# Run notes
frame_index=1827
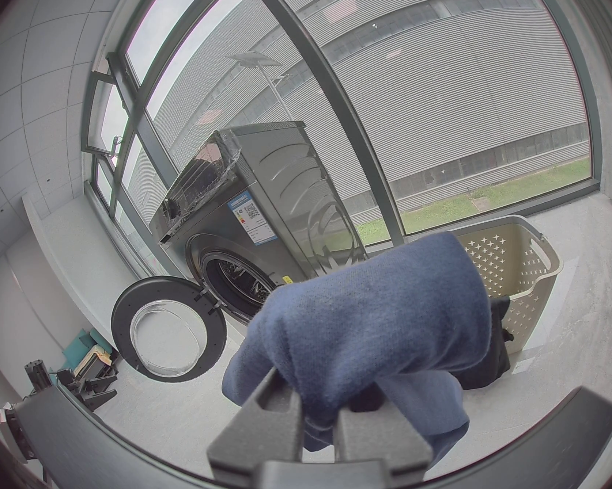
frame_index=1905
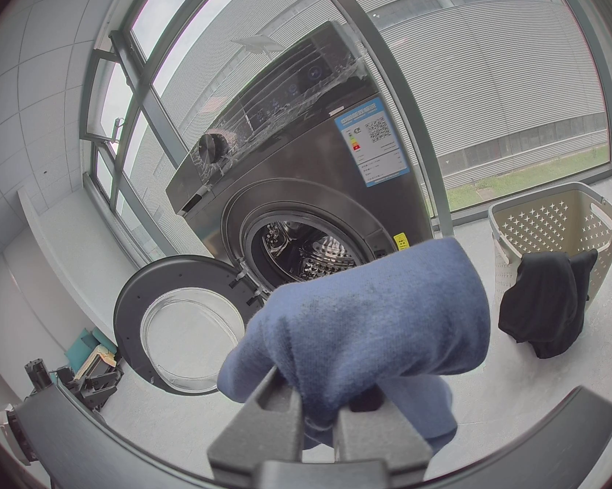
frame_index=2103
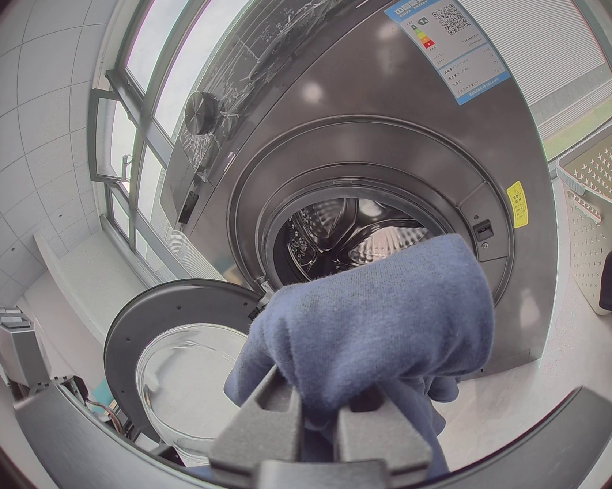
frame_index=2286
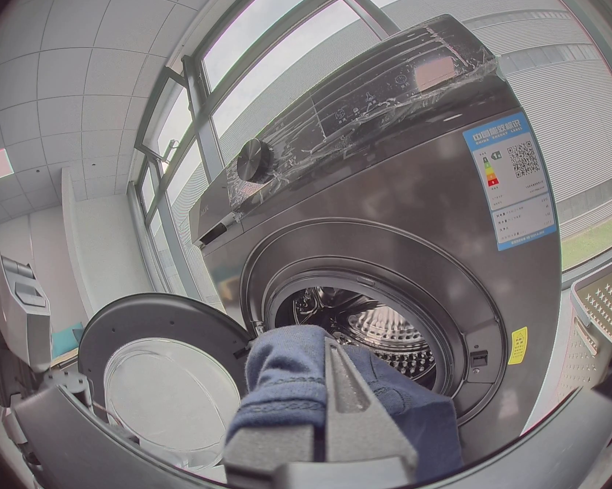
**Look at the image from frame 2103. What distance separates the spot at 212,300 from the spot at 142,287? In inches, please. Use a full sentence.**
Between the spot at 212,300 and the spot at 142,287, the distance is 154.8 inches.

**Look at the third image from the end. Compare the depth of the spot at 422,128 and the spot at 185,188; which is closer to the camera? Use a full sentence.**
Between the spot at 185,188 and the spot at 422,128, the nearer to the camera turns out to be the spot at 185,188.

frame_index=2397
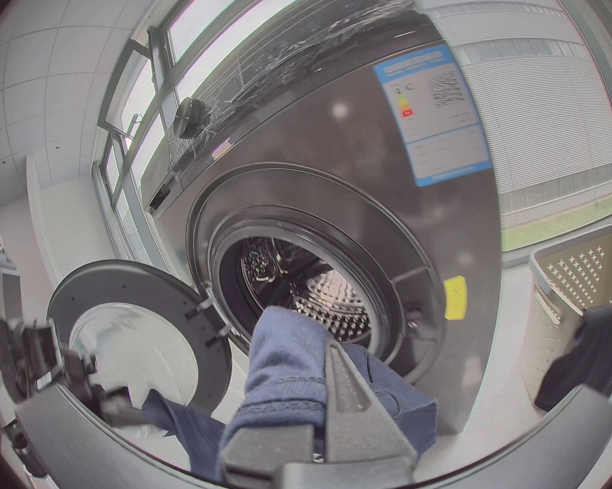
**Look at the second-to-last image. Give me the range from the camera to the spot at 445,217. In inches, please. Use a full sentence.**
Judging by eye, the spot at 445,217 is 5.7 inches from the camera.

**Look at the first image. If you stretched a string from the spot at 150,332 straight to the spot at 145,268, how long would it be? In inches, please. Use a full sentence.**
The 3D distance between the spot at 150,332 and the spot at 145,268 comes to 147.5 inches.

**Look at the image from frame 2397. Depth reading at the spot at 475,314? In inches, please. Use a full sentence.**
Relative to the camera, the spot at 475,314 sits at a depth of 6.0 inches.

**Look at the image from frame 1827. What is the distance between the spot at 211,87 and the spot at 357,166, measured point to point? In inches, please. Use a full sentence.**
The real-world distance between the spot at 211,87 and the spot at 357,166 is approximately 42.3 inches.

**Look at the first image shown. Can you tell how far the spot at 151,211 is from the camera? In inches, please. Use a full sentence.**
The spot at 151,211 sits 76.4 inches from the camera.

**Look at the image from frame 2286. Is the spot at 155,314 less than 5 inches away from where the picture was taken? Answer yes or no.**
No

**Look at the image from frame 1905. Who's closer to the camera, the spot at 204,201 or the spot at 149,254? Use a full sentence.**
Of the spot at 204,201 and the spot at 149,254, the shallower in depth is the spot at 204,201.

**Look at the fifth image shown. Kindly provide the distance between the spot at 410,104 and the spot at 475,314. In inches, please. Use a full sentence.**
A straight line from the spot at 410,104 to the spot at 475,314 would be 8.5 inches long.

